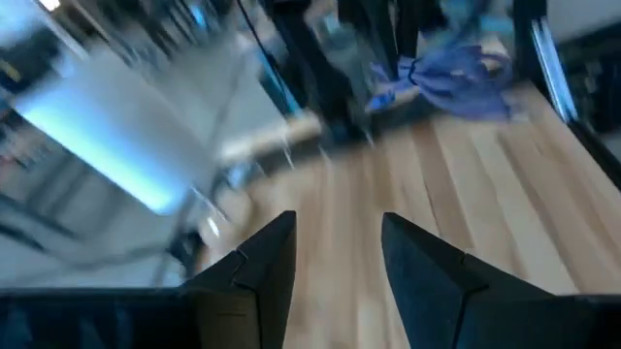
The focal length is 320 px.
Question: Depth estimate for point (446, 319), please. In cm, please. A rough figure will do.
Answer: Approx. 7 cm

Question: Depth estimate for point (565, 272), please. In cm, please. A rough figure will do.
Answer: Approx. 37 cm

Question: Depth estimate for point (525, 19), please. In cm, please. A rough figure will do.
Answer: Approx. 51 cm

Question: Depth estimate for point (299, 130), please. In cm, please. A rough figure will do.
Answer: Approx. 83 cm

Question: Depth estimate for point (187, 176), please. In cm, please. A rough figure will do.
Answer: Approx. 55 cm

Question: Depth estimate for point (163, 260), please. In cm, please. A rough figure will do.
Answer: Approx. 222 cm

